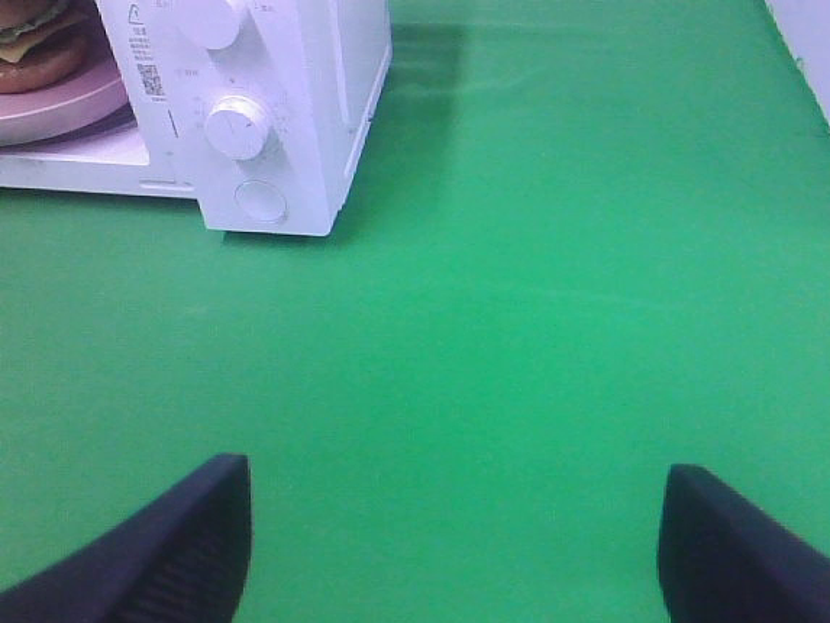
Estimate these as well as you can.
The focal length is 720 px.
Q: Quick check: fingertips to the white box-shaped microwave seen at <312, 87>, along the approach axis, how far, in millimetres? Number only.
A: 381
Q: Looking at this frame, should the TCP go left to align with the white box-shaped microwave seen at <312, 87>? True or false?
A: True
